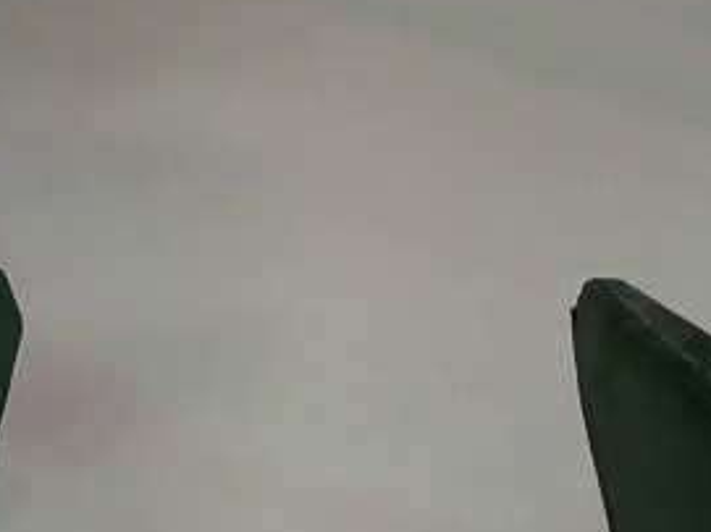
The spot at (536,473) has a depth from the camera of 0.310m.
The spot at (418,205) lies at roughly 0.261m from the camera.
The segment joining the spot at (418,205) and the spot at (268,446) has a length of 0.074m.
